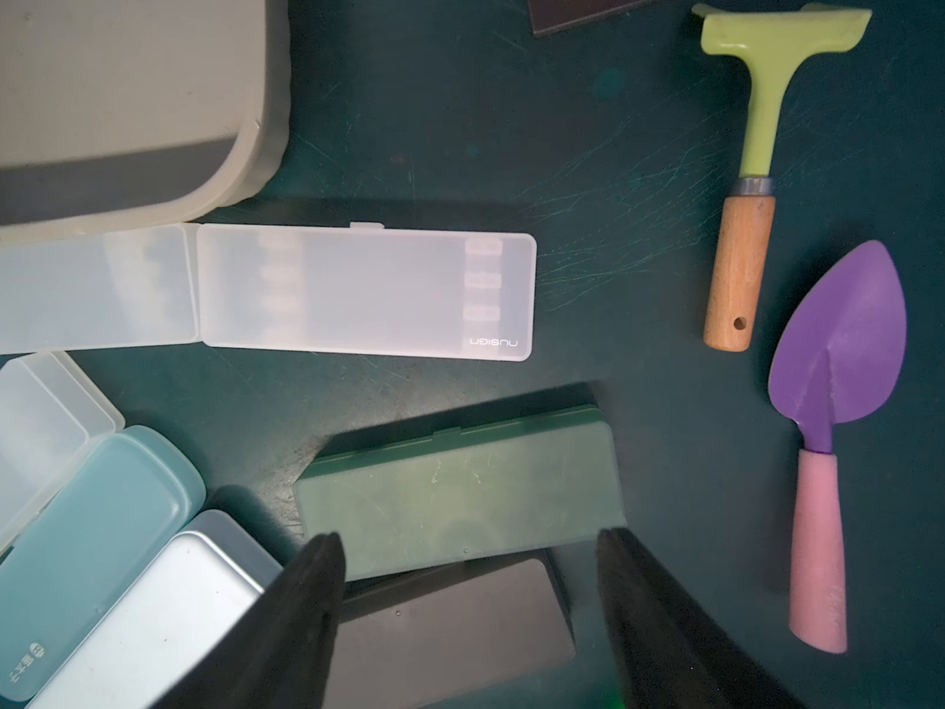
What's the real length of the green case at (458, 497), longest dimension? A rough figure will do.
Roughly 19 cm.
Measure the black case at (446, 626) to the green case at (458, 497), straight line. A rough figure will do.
Roughly 8 cm.
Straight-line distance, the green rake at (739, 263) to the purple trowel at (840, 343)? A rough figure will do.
Roughly 9 cm.
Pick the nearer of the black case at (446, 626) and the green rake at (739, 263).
The green rake.
